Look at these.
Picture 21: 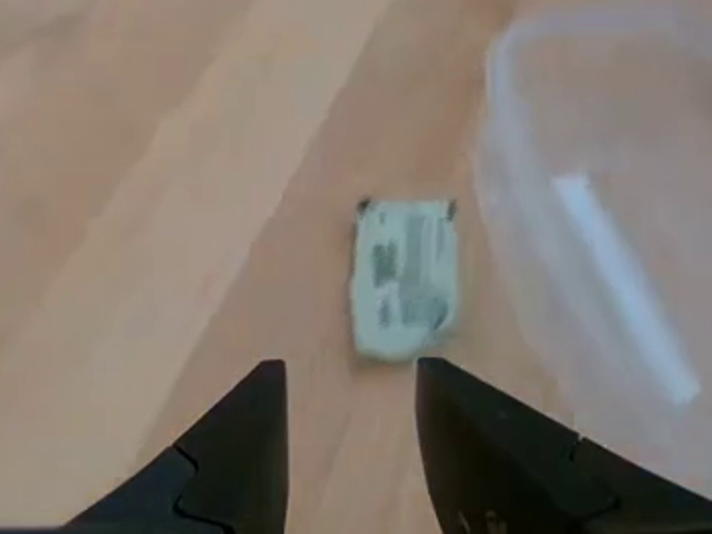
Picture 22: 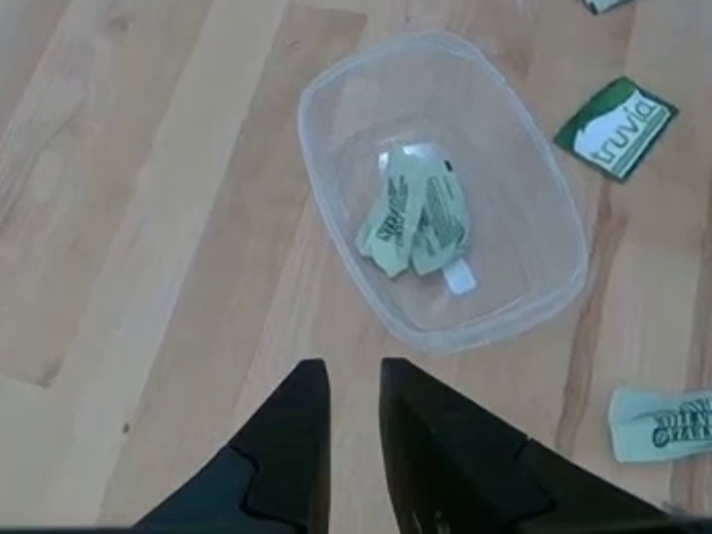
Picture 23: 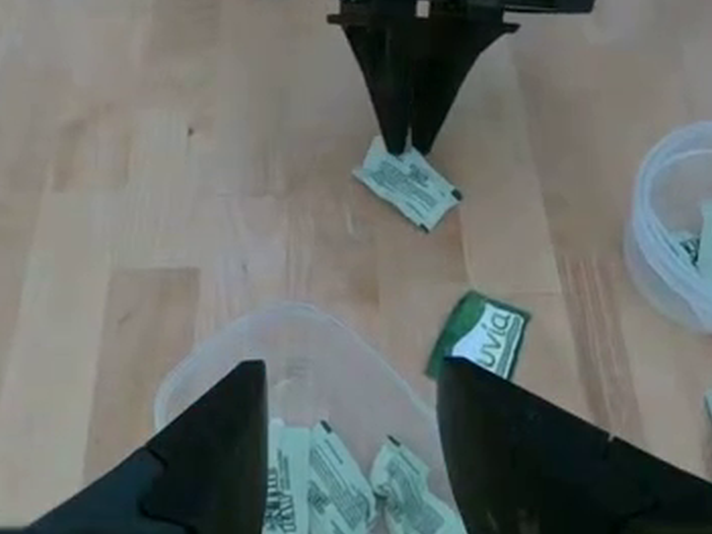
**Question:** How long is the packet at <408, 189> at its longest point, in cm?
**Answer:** 5.6

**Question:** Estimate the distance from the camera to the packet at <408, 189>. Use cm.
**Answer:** 36.2

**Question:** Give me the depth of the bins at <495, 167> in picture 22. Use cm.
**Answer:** 33.0

